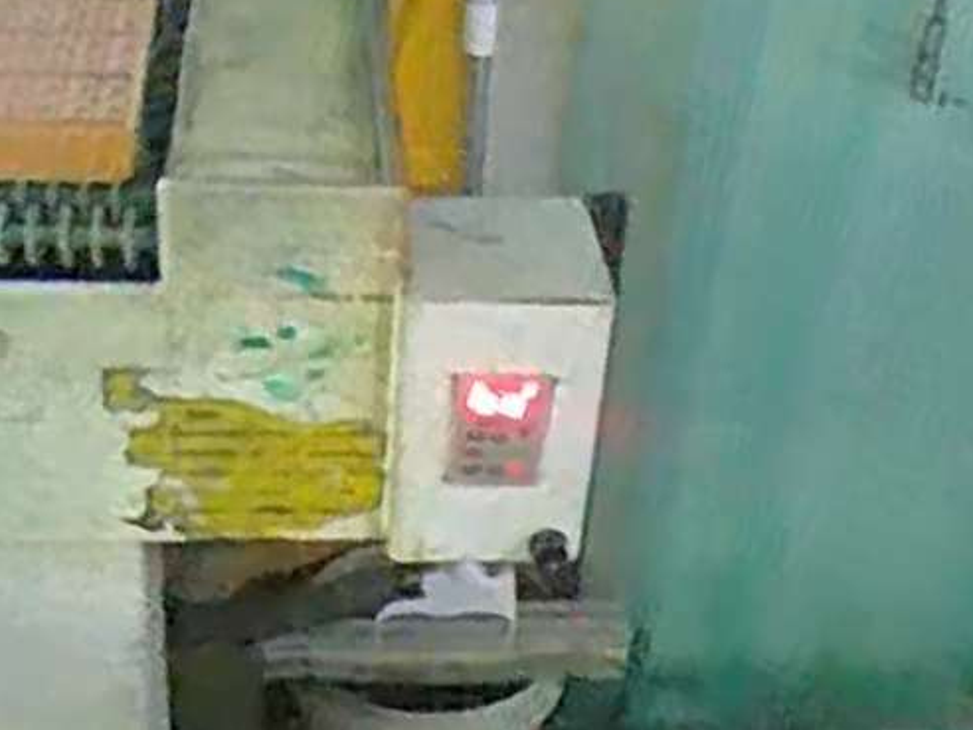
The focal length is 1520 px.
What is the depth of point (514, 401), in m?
0.949
